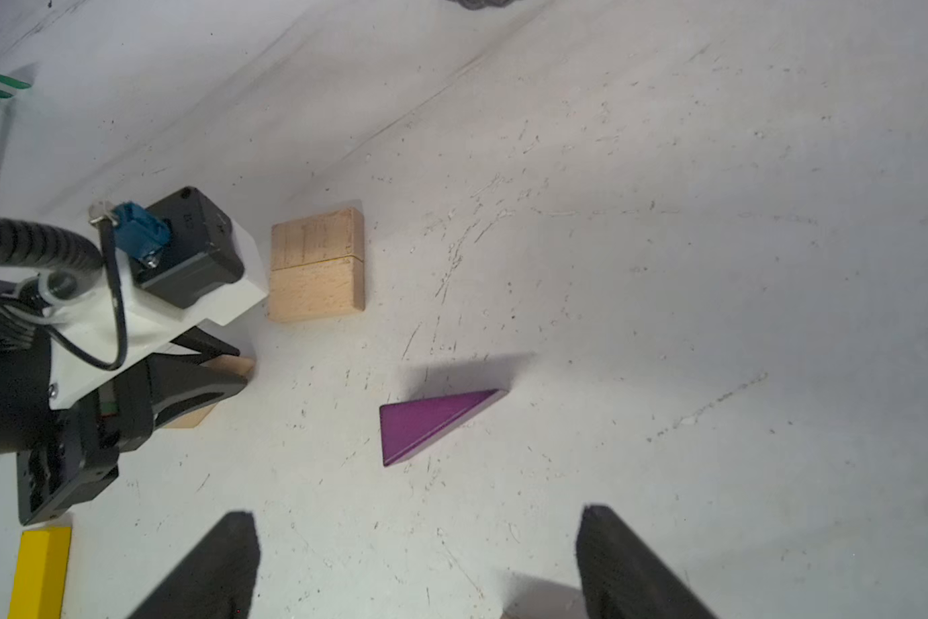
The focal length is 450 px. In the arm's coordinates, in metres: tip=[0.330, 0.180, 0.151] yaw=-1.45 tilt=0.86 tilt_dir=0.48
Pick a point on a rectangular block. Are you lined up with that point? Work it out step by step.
Rectangular block: at (323, 289)
Where the gripper would land if it went straight down: (523, 484)
Gap right in the picture ≈ -0.108 m
Gap up in the picture ≈ 0.098 m
Picture right, in the arm's axes = (cos(yaw), sin(yaw)) = (cos(-1.45), sin(-1.45)) = (0.121, -0.993)
Picture up, in the arm's axes = (-sin(yaw), cos(yaw)) = (0.993, 0.121)
Move = gap right × picture right + gap up × picture up = -0.108 × (0.121, -0.993) + 0.098 × (0.993, 0.121) = (0.084, 0.119) m
Target = tip + move = (0.330, 0.180) + (0.084, 0.119) = (0.414, 0.299) m
Distance to move = √(0.084² + 0.119²) = 0.146 m
Lined up (within 0.02 m)? 0.146 ≥ 0.02, so no
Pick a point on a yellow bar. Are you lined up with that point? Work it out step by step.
Yellow bar: at (45, 546)
Where the gripper would land if it went straight down: (523, 484)
Gap right in the picture ≈ -0.318 m
Gap up in the picture ≈ -0.047 m
Picture right, in the arm's axes = (cos(yaw), sin(yaw)) = (cos(-1.45), sin(-1.45)) = (0.121, -0.993)
Picture up, in the arm's axes = (-sin(yaw), cos(yaw)) = (0.993, 0.121)
Move = gap right × picture right + gap up × picture up = -0.318 × (0.121, -0.993) + (-0.047) × (0.993, 0.121) = (-0.085, 0.310) m
Target = tip + move = (0.330, 0.180) + (-0.085, 0.310) = (0.245, 0.490) m
Distance to move = √((-0.085)² + 0.310²) = 0.321 m
Lined up (within 0.02 m)? 0.321 ≥ 0.02, so no
